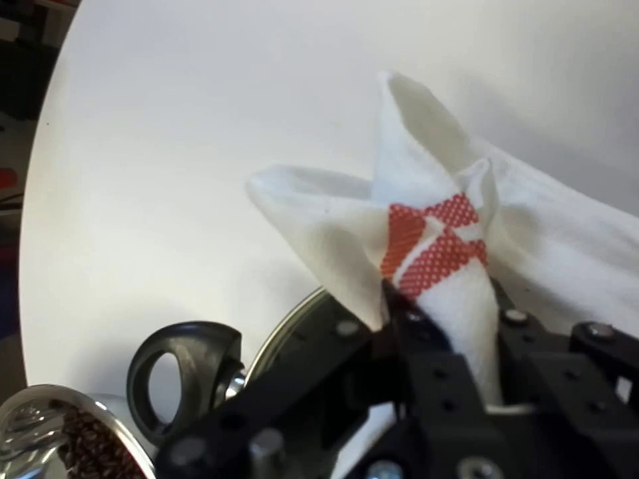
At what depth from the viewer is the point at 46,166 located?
443mm

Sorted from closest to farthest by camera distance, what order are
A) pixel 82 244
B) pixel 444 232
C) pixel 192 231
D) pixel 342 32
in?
1. pixel 444 232
2. pixel 342 32
3. pixel 192 231
4. pixel 82 244

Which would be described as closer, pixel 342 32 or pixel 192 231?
pixel 342 32

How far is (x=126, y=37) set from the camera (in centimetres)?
38.2

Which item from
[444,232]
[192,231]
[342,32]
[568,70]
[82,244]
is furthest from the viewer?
[82,244]

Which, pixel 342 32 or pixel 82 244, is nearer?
pixel 342 32

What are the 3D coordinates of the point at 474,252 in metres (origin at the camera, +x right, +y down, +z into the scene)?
(0.044, 0.004, 0.135)

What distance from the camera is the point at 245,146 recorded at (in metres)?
0.354

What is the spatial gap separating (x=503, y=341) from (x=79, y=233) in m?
0.410

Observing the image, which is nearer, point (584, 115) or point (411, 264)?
point (411, 264)

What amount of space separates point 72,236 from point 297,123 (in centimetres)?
24.1

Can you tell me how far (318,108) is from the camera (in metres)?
0.328

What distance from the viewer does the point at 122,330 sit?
43.6cm

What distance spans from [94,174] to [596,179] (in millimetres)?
376

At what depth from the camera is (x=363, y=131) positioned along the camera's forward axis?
1.042ft

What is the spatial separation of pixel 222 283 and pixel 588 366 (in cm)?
31.3

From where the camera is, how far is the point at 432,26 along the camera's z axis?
0.290m

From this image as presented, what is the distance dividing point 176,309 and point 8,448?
0.173m

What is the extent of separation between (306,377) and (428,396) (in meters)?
0.026

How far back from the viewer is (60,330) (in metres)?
0.468

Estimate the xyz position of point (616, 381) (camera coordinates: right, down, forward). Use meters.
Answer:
(0.069, 0.033, 0.110)

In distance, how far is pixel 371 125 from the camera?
315 mm

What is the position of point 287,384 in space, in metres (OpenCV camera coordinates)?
(-0.006, 0.030, 0.101)
